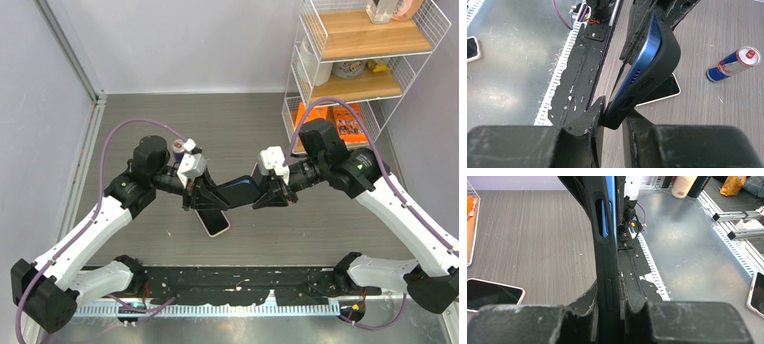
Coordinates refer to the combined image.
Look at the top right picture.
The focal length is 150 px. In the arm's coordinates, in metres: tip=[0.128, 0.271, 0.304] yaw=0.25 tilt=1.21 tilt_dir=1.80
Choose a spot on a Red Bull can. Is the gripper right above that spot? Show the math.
Red Bull can: at (735, 63)
Going straight down, the gripper lands at: (609, 123)
Offset right in the picture ≈ 0.301 m
Offset up in the picture ≈ 0.134 m
Picture right, in the arm's axes = (cos(yaw), sin(yaw)) = (cos(0.25), sin(0.25)) = (0.969, 0.247)
Picture up, in the arm's axes = (-sin(yaw), cos(yaw)) = (-0.247, 0.969)
Move = offset right × picture right + offset up × picture up = 0.301 × (0.969, 0.247) + 0.134 × (-0.247, 0.969) = (0.259, 0.204) m
Target = tip + move = (0.128, 0.271) + (0.259, 0.204) = (0.387, 0.475) m
Length of the move = √(0.259² + 0.204²) = 0.330 m
Lined up (within 0.02 m)? 0.330 ≥ 0.02, so no
